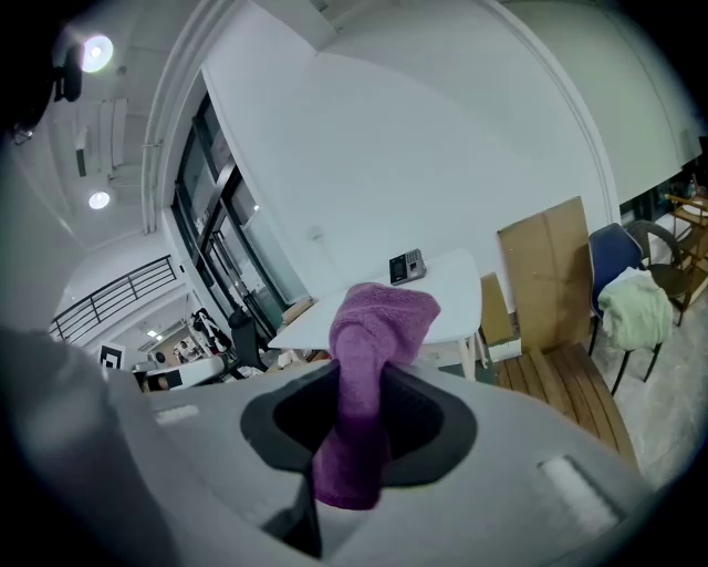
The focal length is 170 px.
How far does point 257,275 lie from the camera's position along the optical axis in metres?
2.257

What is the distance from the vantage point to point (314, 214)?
1155mm

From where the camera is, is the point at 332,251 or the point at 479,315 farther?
the point at 332,251

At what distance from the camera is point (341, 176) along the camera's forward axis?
38.39 inches

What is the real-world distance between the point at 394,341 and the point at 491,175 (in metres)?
1.073

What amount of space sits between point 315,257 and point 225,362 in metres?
1.163

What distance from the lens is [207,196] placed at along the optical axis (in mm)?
2075

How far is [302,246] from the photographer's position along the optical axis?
1.306 meters

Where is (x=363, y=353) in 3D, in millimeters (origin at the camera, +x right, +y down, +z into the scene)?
(5, 45, 97)

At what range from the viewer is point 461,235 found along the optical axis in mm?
843

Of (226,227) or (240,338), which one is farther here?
(226,227)

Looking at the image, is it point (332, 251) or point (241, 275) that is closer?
point (332, 251)

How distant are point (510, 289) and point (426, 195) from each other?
0.776m

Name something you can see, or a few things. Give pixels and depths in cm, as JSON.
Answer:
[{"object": "cloth", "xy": [371, 377], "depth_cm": 9.4}]

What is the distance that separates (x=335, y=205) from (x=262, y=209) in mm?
756

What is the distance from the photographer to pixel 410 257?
708mm

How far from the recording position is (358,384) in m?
0.093

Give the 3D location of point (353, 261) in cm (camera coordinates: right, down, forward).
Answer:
(-1.4, -13.4, 118.3)
